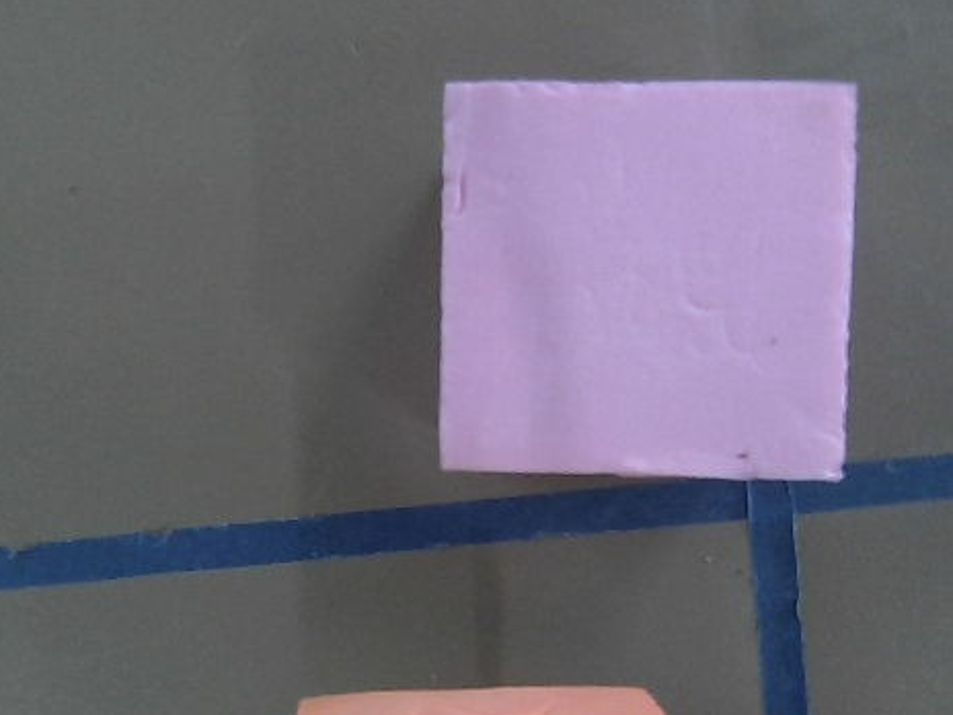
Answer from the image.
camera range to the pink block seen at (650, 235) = 14.4 centimeters.
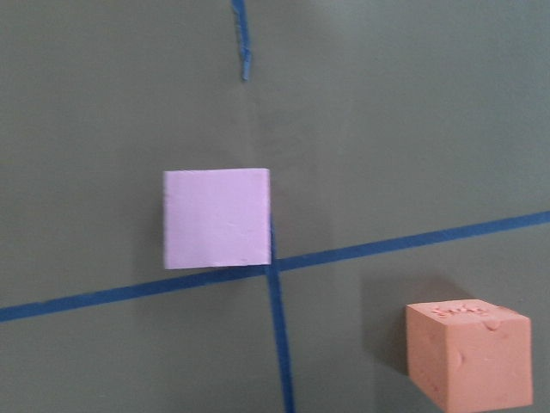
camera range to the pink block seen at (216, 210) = 24.1 centimeters.
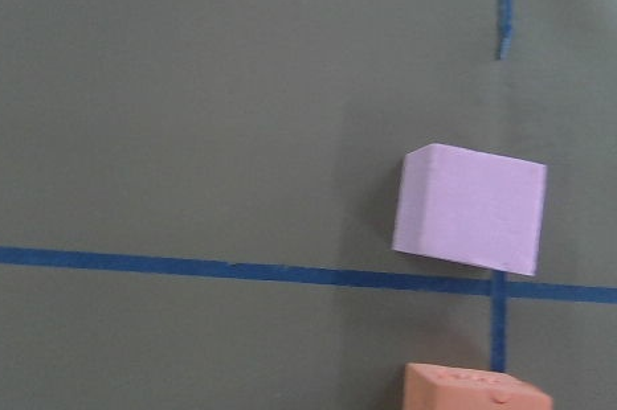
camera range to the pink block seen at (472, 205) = 32.2 centimeters.
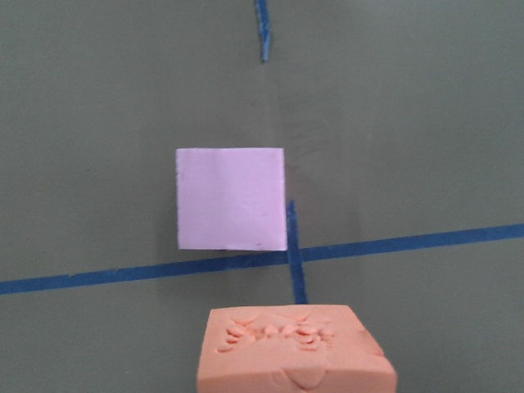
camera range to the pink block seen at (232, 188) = 21.9 centimeters.
